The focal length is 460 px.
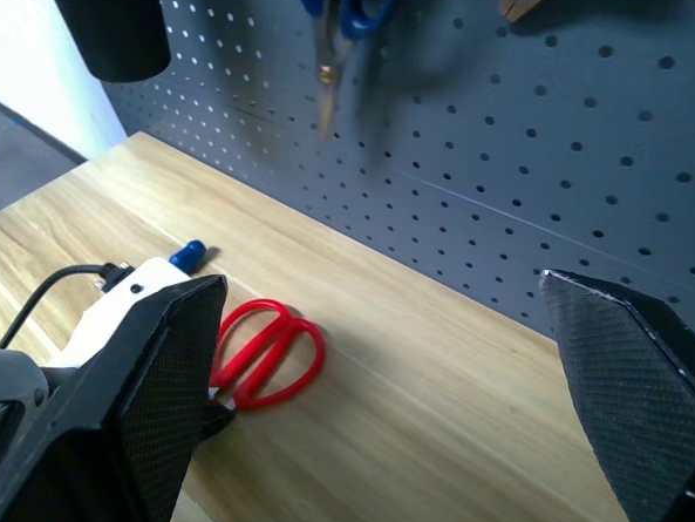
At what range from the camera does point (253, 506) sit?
0.957ft

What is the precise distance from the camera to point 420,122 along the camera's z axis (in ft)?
0.959

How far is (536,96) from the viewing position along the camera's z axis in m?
0.233

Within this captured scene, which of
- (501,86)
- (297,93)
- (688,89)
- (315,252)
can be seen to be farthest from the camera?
(315,252)

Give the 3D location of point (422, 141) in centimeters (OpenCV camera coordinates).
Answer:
(4.9, -8.0, 30.3)

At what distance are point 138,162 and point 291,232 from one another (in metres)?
0.255

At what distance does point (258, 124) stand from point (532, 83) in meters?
0.260

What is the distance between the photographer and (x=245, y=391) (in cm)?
33.5

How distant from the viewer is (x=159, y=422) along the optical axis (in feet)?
0.225

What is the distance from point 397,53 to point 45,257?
1.385ft

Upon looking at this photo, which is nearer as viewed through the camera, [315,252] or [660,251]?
[660,251]

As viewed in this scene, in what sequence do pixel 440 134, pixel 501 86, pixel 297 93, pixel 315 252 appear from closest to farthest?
pixel 501 86
pixel 440 134
pixel 297 93
pixel 315 252

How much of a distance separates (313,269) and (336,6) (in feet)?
0.738

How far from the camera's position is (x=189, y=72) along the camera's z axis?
442 millimetres

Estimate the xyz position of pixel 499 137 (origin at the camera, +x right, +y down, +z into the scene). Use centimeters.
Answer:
(8.8, -7.1, 26.3)

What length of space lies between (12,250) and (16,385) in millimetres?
368

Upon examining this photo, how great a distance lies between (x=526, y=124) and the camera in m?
0.248

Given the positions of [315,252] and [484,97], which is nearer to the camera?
[484,97]

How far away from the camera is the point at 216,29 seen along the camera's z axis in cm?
36.6

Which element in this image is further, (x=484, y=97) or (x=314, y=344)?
(x=314, y=344)

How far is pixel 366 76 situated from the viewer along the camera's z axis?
0.968ft

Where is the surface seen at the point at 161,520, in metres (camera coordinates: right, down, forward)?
(-0.029, 0.040, 0.069)

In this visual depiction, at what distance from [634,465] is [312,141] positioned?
0.347 m
